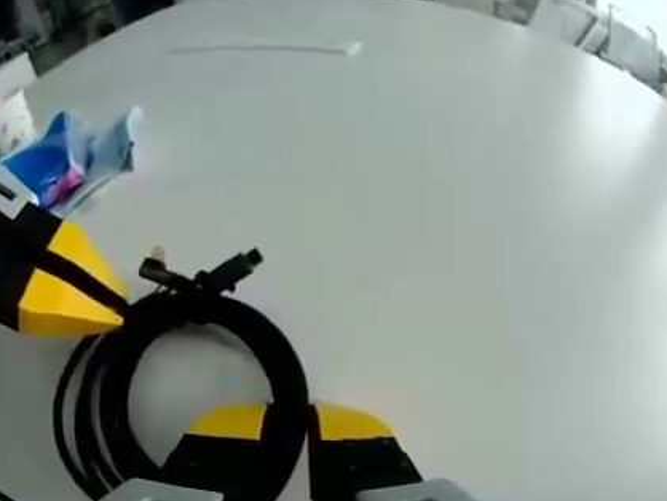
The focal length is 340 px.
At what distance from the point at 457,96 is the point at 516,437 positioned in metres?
0.297

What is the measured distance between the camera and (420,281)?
0.534 ft

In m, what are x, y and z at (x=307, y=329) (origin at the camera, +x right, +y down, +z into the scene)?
(-0.011, 0.035, 0.146)

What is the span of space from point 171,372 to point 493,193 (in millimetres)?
213

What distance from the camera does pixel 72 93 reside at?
36.3 centimetres

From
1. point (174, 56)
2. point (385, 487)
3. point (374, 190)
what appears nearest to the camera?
point (385, 487)

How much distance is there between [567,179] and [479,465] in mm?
224

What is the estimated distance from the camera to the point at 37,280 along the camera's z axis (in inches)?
3.68

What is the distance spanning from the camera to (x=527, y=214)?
7.68 inches

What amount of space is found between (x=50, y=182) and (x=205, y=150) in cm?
13.0

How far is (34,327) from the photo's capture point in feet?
0.290

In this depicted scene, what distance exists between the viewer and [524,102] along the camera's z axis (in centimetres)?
30.6

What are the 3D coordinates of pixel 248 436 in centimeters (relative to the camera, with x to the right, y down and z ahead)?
(-2.1, 5.0, 7.8)

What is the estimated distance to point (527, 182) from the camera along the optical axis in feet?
0.709

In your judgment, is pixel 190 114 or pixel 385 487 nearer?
pixel 385 487

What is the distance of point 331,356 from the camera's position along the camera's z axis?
0.138m

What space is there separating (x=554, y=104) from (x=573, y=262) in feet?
0.860

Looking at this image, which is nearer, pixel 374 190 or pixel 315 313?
pixel 315 313

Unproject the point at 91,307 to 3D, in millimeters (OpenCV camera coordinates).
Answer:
(-97, 23, 111)

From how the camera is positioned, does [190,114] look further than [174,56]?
No

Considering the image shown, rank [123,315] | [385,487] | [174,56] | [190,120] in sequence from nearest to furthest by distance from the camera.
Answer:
1. [385,487]
2. [123,315]
3. [190,120]
4. [174,56]

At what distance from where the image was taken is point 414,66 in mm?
344

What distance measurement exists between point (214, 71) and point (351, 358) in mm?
355
